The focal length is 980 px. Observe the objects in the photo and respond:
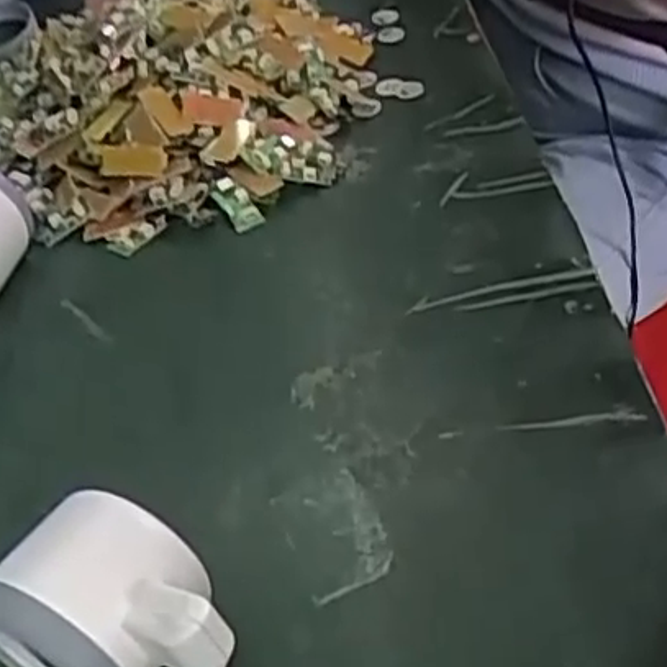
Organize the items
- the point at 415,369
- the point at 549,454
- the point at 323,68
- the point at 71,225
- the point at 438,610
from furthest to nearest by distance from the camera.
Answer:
the point at 323,68, the point at 71,225, the point at 415,369, the point at 549,454, the point at 438,610

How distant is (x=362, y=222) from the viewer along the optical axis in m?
0.502

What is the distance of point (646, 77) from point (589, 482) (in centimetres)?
48.8

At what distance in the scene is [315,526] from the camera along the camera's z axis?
0.365 metres

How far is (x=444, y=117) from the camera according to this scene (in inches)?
22.07

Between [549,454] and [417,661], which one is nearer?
[417,661]

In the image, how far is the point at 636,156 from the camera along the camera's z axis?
773mm

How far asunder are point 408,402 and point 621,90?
47.1cm

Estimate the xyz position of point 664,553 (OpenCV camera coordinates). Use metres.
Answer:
(0.117, 0.077, 0.327)

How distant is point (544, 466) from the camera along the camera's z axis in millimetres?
369

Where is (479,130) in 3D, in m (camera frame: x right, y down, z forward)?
(0.081, -0.110, 0.549)

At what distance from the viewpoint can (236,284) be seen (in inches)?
19.30

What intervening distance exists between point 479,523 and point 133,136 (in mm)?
300

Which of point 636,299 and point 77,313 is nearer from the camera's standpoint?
point 77,313

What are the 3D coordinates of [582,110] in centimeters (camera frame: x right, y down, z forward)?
(20.1, -17.7, 79.6)

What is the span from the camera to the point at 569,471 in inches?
14.34

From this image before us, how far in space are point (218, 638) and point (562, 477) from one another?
0.146 meters

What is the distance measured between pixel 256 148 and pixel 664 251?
366 mm

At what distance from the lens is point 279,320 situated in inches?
17.89

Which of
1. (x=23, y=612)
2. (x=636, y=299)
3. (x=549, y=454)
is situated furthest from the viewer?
(x=636, y=299)

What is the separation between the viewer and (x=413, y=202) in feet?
1.652

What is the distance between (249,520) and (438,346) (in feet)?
0.381

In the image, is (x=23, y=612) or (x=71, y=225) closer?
(x=23, y=612)
